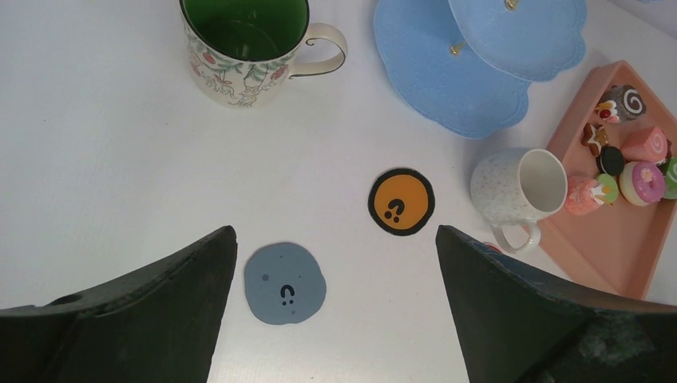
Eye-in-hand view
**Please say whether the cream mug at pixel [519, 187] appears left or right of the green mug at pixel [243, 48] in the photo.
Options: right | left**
right

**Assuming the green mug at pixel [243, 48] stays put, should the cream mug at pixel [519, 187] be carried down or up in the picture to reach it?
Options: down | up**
up

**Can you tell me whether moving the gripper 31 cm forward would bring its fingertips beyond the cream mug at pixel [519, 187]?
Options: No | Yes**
Yes

